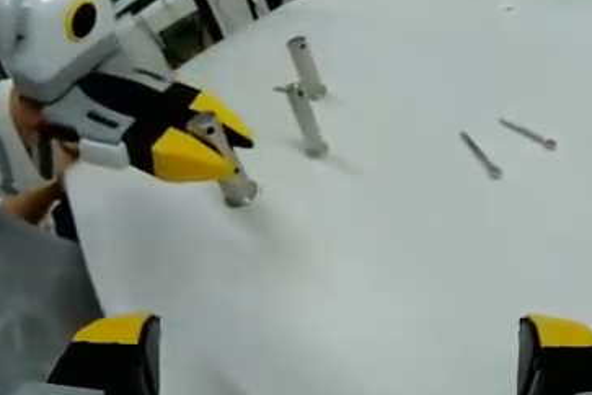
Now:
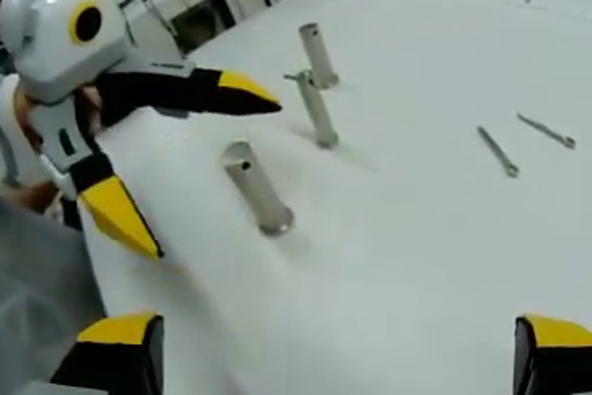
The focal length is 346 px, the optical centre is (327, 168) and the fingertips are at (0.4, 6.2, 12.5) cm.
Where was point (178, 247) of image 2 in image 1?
[172, 253]
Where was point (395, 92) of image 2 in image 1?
[381, 101]
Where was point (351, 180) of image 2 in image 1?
[340, 187]
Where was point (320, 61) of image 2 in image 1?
[308, 73]
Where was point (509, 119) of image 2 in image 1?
[492, 124]
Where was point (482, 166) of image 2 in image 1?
[468, 170]
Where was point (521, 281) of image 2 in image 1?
[508, 279]
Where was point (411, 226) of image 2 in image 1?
[399, 228]
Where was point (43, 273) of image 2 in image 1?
[38, 284]
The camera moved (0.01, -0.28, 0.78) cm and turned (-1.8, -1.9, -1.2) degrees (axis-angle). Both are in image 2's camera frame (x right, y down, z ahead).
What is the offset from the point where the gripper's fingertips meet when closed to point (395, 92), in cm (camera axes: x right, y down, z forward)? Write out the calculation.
Same point in image 1: (381, 101)
Lens distortion: small
Corrected for the turn = (381, 101) rotated by (1.8, 1.9, 1.2) degrees = (395, 91)
Shift in y = 91 - 92 = -1 px, too small to triangulate
Depth ≈ 29.9 cm
Right of the camera ≈ 6.0 cm
Down from the camera ≈ -6.8 cm
Offset = (right, down, depth) - fingertips = (6.0, -6.8, 29.9) - (0.4, 6.2, 12.5) = (5.6, -13.0, 17.4) cm
If I closed now, would that point be between the fingertips? no
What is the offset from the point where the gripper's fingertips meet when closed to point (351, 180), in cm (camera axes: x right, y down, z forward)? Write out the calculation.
Same point in image 1: (340, 187)
Lens distortion: small
Corrected for the turn = (340, 187) rotated by (1.8, 1.9, 1.2) degrees = (351, 177)
Shift in y = 177 - 180 = -3 px, too small to triangulate
Depth ≈ 23.6 cm
Right of the camera = (x - centre x) · depth / focal length = (351 - 327) · 23.6 / 346 = 1.6 cm
Down from the camera = (y - centre y) · depth / focal length = (180 - 168) · 23.6 / 346 = 0.8 cm
Offset = (right, down, depth) - fingertips = (1.6, 0.8, 23.6) - (0.4, 6.2, 12.5) = (1.2, -5.4, 11.1) cm
If I closed now, would that point be between the fingertips? no
